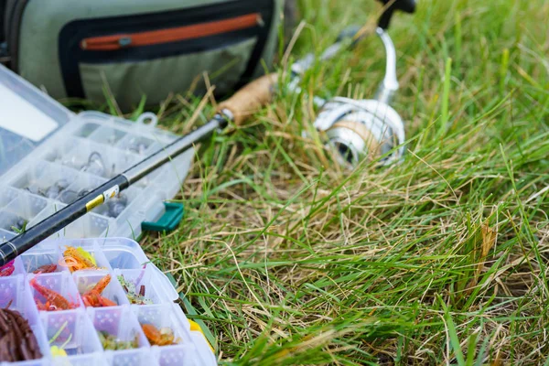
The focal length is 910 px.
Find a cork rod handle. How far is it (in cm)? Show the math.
Pixel: (251, 98)
Edge pixels: (231, 113), (276, 78)
Span in pixels = √((276 - 231)² + (113 - 78)²) = 57 px
True span ≈ 6.4 cm
Depth = focal length · true span / span in pixels = 910 · 6.4 / 57 = 102.2 cm
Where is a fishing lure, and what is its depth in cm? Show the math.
Pixel: (51, 298)
Edge pixels: (30, 285), (72, 308)
Span in pixels = √((72 - 30)² + (308 - 285)²) = 48 px
True span ≈ 4.0 cm
Depth = focal length · true span / span in pixels = 910 · 4.0 / 48 = 75.8 cm
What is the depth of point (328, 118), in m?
0.99
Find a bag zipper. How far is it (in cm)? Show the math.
Pixel: (169, 35)
Edge pixels: (81, 48), (261, 20)
Span in pixels = √((261 - 81)² + (48 - 20)²) = 182 px
True span ≈ 20.5 cm
Depth = focal length · true span / span in pixels = 910 · 20.5 / 182 = 102.5 cm
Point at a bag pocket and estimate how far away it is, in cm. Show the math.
Pixel: (166, 74)
Edge pixels: (82, 87), (247, 61)
Span in pixels = √((247 - 82)² + (87 - 61)²) = 167 px
True span ≈ 19.3 cm
Depth = focal length · true span / span in pixels = 910 · 19.3 / 167 = 105.2 cm
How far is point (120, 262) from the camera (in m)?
0.82
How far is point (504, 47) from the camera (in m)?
1.17
